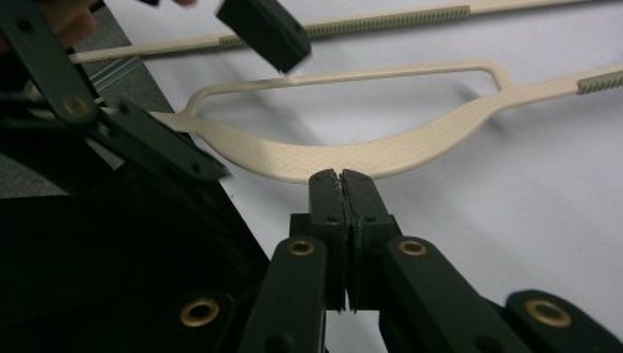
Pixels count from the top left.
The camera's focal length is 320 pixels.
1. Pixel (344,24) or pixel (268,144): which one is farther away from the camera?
pixel (344,24)
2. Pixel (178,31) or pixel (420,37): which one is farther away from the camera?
pixel (178,31)
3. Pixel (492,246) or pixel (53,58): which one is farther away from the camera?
pixel (492,246)
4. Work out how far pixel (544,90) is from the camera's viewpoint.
approximately 12.6 cm
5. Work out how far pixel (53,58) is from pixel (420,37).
approximately 17.2 cm
